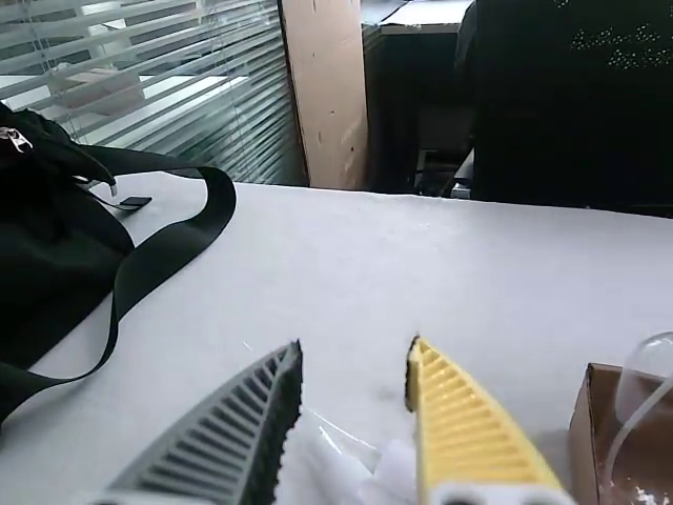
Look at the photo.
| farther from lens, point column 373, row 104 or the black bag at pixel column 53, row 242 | point column 373, row 104 |
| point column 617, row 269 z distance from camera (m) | 0.36 |
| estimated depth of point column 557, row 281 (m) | 0.36 |
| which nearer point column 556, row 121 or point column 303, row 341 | point column 303, row 341 |
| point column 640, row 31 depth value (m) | 0.46 |
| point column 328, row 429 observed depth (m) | 0.27 |
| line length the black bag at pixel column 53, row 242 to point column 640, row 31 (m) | 0.56 |
